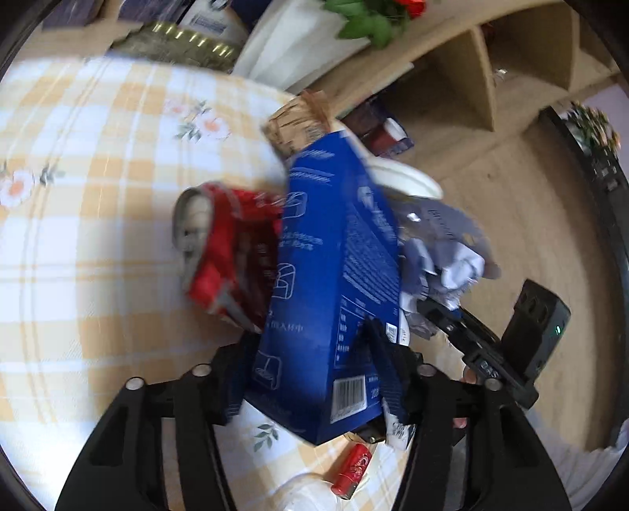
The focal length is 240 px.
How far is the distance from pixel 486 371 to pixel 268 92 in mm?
412

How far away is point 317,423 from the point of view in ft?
0.23

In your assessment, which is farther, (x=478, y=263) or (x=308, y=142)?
(x=308, y=142)

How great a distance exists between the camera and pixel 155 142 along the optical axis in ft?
0.44

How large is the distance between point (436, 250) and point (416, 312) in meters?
0.08

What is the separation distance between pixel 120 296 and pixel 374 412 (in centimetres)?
14.4

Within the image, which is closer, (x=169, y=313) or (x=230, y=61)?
(x=169, y=313)

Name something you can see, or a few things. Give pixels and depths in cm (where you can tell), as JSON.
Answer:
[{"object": "blue box", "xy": [338, 283]}, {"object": "small red tube", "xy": [352, 464], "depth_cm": 13.0}, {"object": "crushed red can", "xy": [232, 252]}]

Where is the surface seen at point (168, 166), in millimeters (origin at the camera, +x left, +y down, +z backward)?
(100, -65, -137)

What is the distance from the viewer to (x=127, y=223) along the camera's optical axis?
0.347 feet

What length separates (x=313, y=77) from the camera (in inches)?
12.18

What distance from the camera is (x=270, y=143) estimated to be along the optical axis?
23.5cm

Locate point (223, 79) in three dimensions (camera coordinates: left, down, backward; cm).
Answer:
(11.0, -22.5, -22.3)

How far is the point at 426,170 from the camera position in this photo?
2.107 feet

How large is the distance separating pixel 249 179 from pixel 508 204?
77.1 cm

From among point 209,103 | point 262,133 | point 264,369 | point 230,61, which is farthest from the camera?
point 230,61

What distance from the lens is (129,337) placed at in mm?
87

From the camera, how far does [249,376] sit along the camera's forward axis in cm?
8.7
